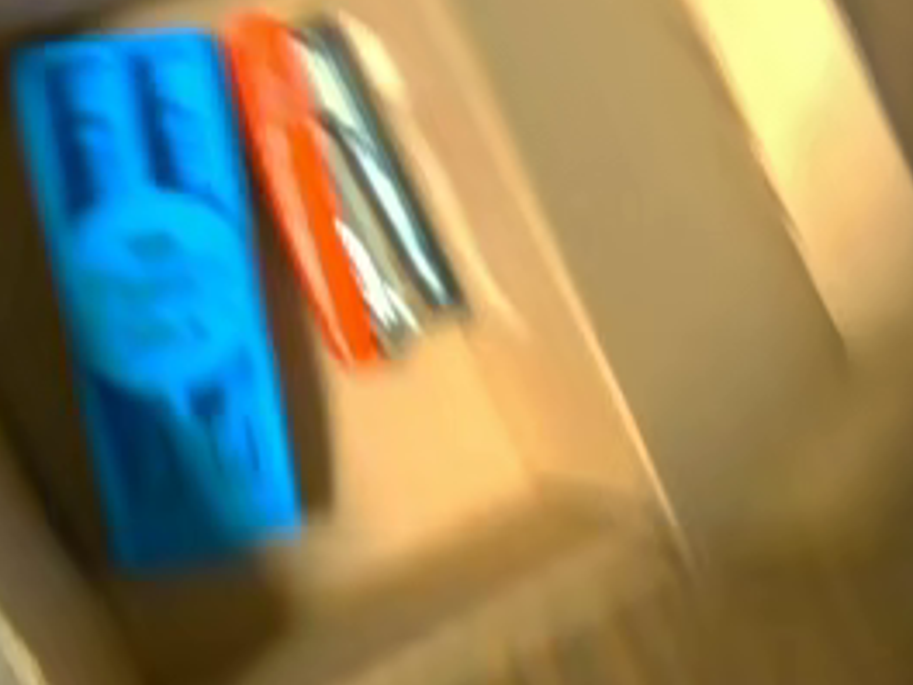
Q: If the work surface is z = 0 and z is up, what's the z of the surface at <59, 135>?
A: It's 0.8 inches up.
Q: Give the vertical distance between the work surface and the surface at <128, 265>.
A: It's 1.1 inches up.
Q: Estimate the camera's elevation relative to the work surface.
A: It's 13.4 inches up.
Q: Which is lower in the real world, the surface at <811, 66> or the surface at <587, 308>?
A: It's the surface at <811, 66>.
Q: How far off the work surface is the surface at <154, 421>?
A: Its height is 0.9 inches.
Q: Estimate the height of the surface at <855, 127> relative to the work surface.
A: It's 1.6 inches up.
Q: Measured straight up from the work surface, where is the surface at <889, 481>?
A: It's 0.0 inches up.
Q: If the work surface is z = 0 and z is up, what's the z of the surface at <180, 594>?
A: It's 0.0 inches up.
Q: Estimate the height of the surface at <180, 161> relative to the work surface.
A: Its height is 0.9 inches.
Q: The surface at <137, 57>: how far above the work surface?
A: It's 0.8 inches up.
